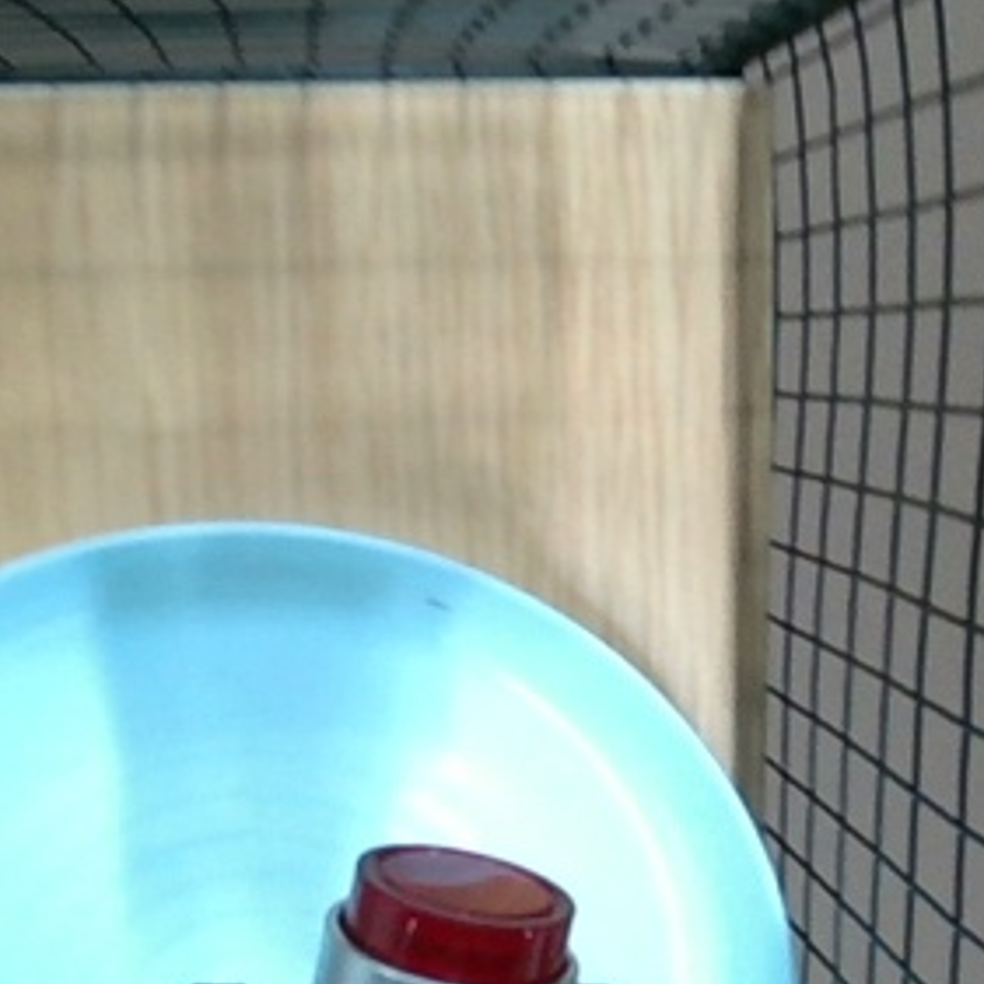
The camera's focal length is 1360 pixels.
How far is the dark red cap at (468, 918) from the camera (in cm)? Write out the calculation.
Actual span ≈ 2.2 cm
Opposite edges: (351, 895), (563, 938)
Span in pixels = √((563 - 351)² + (938 - 895)²) = 216 px
Depth = focal length × actual span / span in pixels = 1360 × 2.2 / 216 = 13.9 cm
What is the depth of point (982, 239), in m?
0.389
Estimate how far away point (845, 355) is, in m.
0.391
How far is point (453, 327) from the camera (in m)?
0.219
